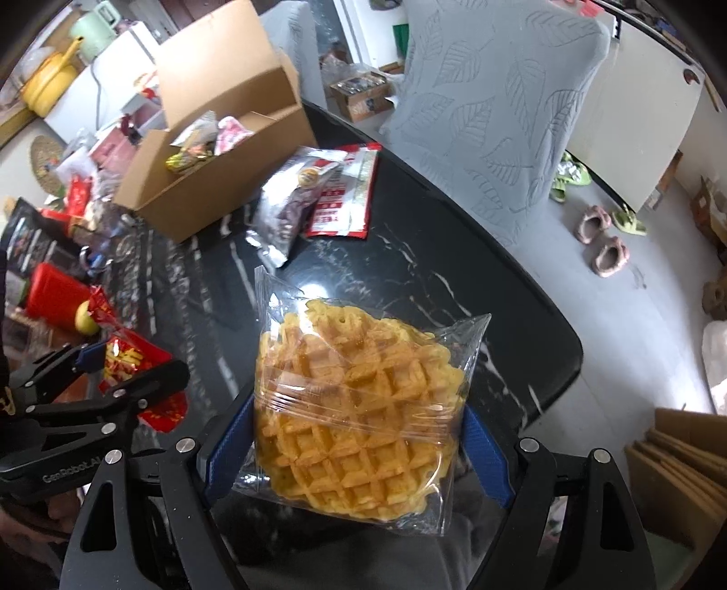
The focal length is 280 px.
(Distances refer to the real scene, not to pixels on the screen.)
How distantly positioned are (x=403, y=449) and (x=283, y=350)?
0.056 metres

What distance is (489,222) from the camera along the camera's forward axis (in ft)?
1.613

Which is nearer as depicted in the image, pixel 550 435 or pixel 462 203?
pixel 462 203

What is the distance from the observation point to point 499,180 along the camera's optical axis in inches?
17.41

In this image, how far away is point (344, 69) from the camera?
141.7cm

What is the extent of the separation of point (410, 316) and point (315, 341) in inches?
5.12

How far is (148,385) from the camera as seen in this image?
0.355 ft

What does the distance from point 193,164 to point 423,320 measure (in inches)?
16.01

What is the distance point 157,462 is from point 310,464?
0.177 ft

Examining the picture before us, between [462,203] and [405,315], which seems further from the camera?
[462,203]

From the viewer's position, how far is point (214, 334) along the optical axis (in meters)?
0.255

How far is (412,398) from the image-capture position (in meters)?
0.092

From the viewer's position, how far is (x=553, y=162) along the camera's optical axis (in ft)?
1.160

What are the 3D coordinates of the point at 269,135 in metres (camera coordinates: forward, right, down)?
(0.238, -0.091, -0.179)

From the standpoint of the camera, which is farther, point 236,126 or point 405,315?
point 236,126

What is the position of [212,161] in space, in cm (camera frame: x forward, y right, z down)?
(23.5, -15.2, -15.6)

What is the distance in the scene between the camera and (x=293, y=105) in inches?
15.31

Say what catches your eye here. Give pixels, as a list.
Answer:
- clear-wrapped waffle packet (359, 408)
